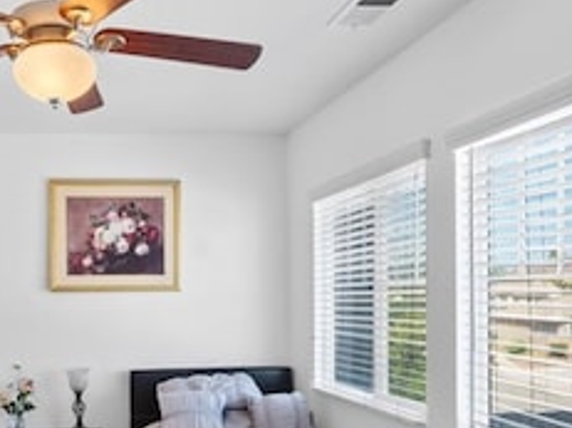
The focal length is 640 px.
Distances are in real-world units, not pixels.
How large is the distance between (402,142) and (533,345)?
1.18 metres

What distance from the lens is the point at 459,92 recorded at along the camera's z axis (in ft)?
9.69

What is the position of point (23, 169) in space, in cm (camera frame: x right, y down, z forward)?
(-177, -32, 413)

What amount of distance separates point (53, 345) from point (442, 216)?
8.30 ft

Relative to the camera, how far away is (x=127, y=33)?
2070 millimetres

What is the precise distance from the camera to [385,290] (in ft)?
11.6

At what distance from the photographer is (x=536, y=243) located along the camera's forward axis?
258 centimetres

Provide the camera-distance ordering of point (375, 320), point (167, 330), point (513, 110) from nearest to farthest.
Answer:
1. point (513, 110)
2. point (375, 320)
3. point (167, 330)

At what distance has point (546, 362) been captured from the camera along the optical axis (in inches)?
97.7

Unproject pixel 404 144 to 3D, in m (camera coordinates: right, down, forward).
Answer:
(0.49, -0.29, 3.31)

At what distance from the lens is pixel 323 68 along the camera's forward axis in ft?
11.5

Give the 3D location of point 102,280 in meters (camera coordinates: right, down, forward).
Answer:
(-1.24, 0.44, 4.20)

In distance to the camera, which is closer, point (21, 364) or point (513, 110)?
point (513, 110)

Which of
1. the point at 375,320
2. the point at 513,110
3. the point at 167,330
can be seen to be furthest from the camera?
the point at 167,330

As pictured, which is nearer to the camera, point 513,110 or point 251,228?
point 513,110

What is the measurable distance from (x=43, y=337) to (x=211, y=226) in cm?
140

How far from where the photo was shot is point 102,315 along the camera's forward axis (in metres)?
4.17

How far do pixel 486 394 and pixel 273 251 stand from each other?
7.04 ft

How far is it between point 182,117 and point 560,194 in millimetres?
2310

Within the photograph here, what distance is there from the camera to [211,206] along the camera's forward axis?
454cm

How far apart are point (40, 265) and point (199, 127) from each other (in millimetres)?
1406

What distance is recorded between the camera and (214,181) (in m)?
4.57

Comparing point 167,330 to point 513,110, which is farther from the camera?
point 167,330
